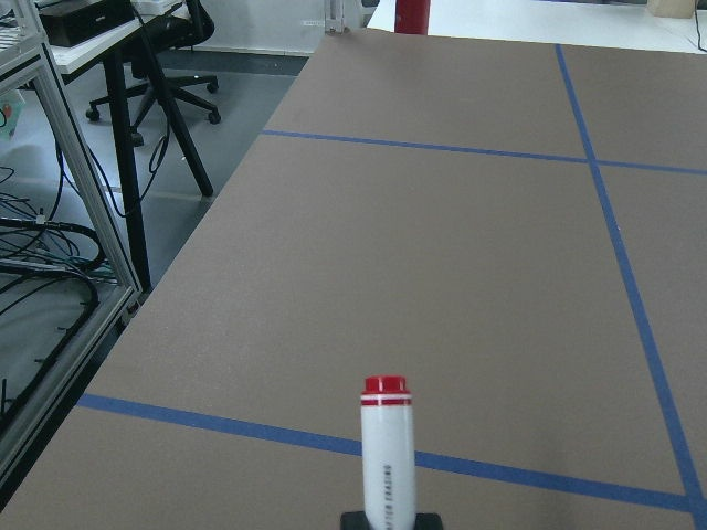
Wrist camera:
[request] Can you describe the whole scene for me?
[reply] A white marker with a red end stands upright at the bottom of the view, in front of a brown surface divided by blue tape lines. To the left there are a metal frame, a tangle of dark cables, and a black office chair base on a grey floor. A white surface with a red object on it is partly visible at the top.
[request] camera to the red pen at <387, 457> distance pls
Use inches. Answer in a sentence.
[reply] Looking through the camera, the red pen at <387, 457> is about 6.0 inches away.
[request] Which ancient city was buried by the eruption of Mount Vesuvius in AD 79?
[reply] Pompeii was buried by that eruption, along with nearby towns such as Herculaneum.
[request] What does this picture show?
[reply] It shows a white marker with a red end held over a brown tabletop marked with blue lines, with cables and office furniture off to the left.
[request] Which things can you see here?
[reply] A red and white marker, a brown surface with blue lines, a metal frame, cables, a desk and a wheeled chair.
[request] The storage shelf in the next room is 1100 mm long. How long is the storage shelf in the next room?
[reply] 1100 mm.
